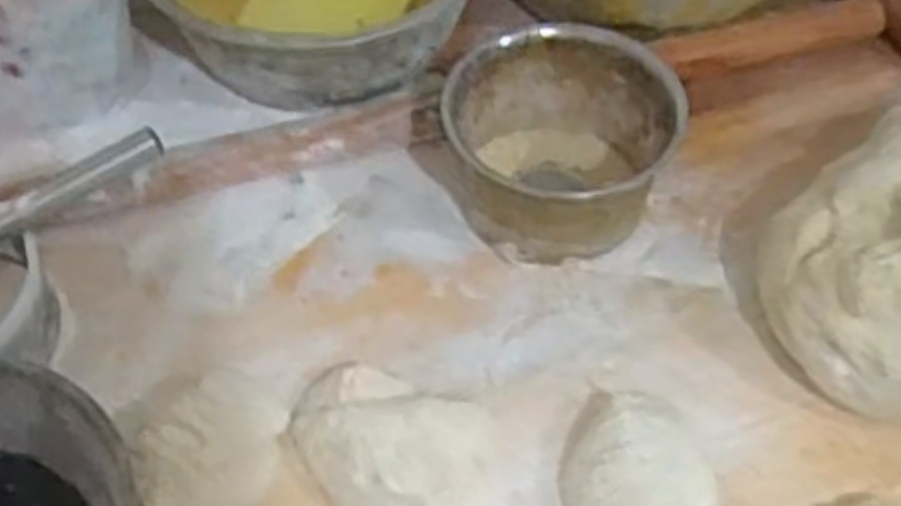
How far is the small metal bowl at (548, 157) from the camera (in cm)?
66.6
